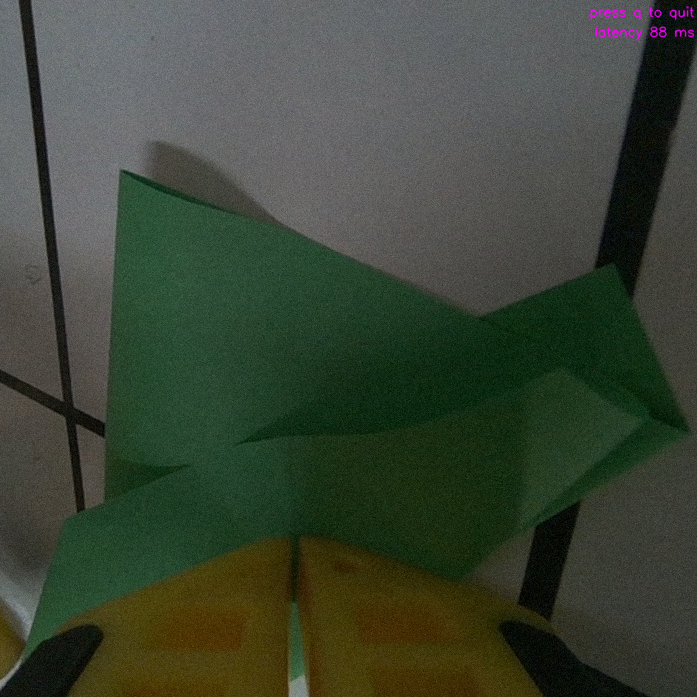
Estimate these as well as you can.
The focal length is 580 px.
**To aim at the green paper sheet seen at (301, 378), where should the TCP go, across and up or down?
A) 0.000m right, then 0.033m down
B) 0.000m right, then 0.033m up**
B) 0.000m right, then 0.033m up

